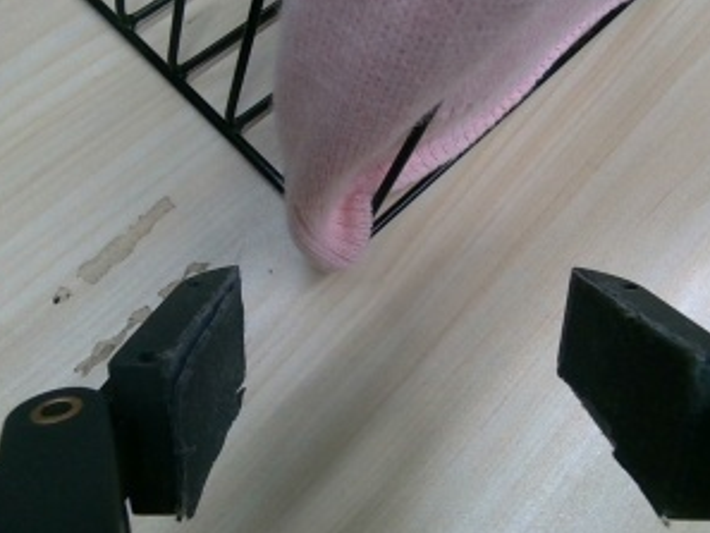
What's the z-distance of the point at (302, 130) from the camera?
The camera is 0.109 metres from the point at (302, 130).
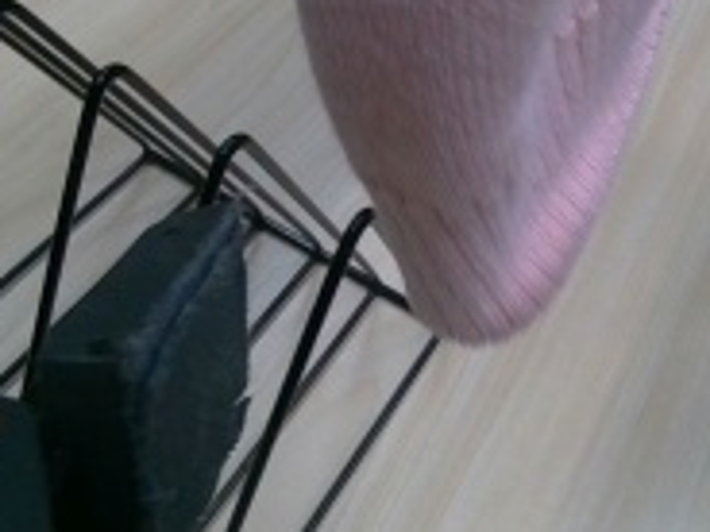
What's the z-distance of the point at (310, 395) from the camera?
The camera is 0.335 metres from the point at (310, 395).
